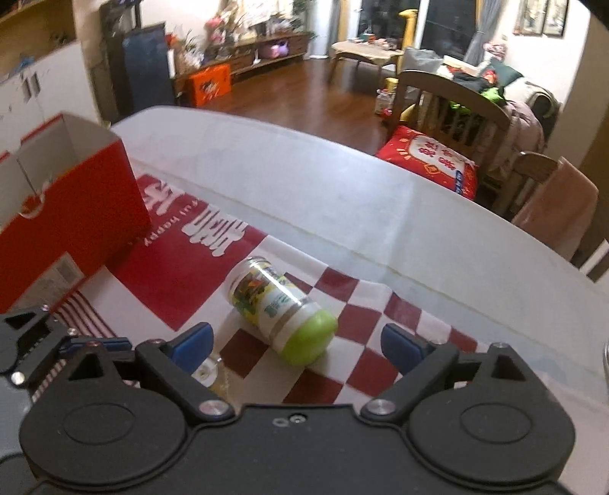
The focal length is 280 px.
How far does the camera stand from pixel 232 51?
237.3 centimetres

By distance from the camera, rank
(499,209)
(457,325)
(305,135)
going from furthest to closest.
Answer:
(499,209), (305,135), (457,325)

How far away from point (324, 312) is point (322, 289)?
0.06 meters

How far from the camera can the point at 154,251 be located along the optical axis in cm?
26.3

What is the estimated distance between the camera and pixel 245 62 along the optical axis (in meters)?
2.58

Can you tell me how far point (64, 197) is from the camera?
0.18 meters

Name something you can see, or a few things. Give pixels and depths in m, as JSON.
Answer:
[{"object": "green cap", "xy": [311, 338], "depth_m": 0.176}, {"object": "open red box", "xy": [65, 206], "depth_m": 0.180}, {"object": "dispenser", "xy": [208, 371], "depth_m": 0.182}]

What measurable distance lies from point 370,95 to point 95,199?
313.1 cm

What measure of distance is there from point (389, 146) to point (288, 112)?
5.404 ft

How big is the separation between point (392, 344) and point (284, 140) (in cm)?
36.8

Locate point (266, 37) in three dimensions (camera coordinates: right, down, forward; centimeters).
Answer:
(-38.9, -276.7, 271.0)

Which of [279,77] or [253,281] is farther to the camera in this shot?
[279,77]

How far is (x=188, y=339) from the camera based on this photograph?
0.11 meters

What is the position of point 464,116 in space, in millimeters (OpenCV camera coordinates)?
(886, -768, 1178)

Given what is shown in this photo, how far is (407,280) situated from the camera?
0.26 metres

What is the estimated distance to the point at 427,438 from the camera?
0.04m

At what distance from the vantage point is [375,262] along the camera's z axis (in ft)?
0.88

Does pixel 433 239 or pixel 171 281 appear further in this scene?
pixel 433 239
